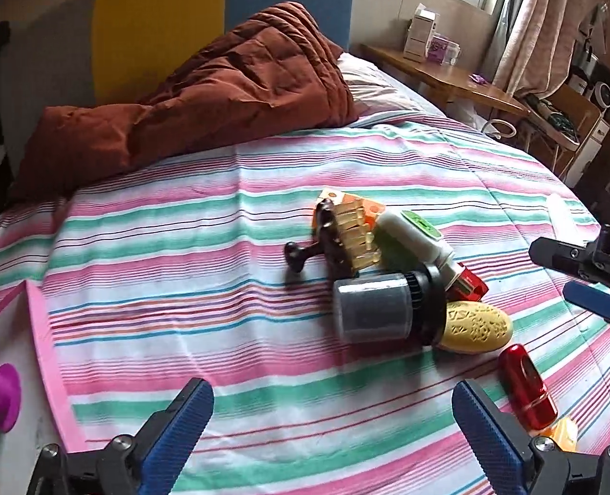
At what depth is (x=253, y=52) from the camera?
371 millimetres

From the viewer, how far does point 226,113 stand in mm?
305

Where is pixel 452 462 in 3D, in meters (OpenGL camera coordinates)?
(0.090, -0.130, -0.129)

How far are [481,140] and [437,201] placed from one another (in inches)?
11.05

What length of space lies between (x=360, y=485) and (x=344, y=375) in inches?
2.77

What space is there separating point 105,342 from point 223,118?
255mm

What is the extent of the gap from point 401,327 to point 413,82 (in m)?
0.90

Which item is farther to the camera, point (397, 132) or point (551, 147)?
point (551, 147)

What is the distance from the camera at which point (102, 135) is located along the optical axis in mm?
254

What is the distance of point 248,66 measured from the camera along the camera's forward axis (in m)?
0.36

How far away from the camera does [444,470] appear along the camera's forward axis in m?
0.13

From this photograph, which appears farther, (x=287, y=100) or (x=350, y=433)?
(x=287, y=100)

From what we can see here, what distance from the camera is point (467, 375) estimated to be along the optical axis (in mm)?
173

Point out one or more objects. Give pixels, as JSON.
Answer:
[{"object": "tray", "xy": [44, 343]}]

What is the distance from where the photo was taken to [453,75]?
812 mm

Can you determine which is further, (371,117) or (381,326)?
(371,117)

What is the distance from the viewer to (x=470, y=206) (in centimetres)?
30.4

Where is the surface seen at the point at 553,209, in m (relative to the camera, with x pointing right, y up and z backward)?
(0.366, 0.076, -0.327)
